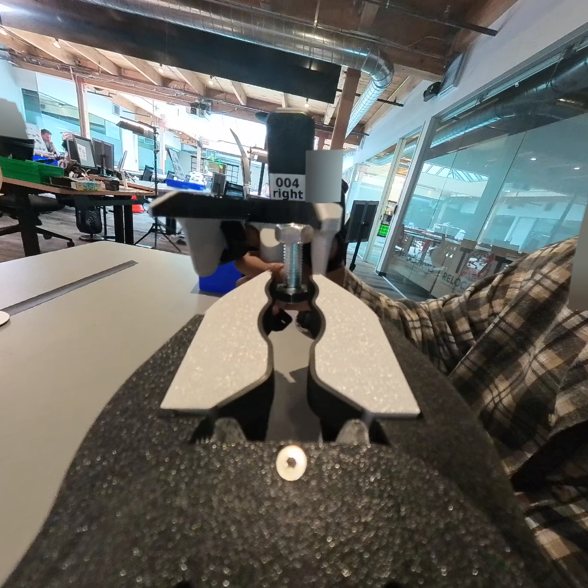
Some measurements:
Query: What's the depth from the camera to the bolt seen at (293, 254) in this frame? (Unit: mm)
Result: 120 millimetres
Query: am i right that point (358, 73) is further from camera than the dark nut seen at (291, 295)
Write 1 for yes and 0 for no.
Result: 1
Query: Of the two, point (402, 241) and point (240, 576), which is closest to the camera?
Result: point (240, 576)
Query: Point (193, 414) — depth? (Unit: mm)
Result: 62 millimetres
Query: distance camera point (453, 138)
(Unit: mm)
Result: 3194 millimetres
